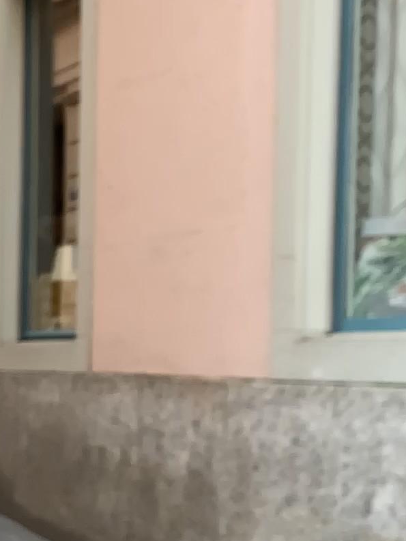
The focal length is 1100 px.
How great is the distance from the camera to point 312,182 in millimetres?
4036

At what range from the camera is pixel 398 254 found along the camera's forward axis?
3.95m

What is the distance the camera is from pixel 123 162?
4963mm

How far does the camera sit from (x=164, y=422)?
4500mm

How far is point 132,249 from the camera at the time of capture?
487 cm

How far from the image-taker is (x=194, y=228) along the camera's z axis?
449 cm

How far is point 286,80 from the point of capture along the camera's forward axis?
4150 millimetres

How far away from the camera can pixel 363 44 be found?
13.4ft
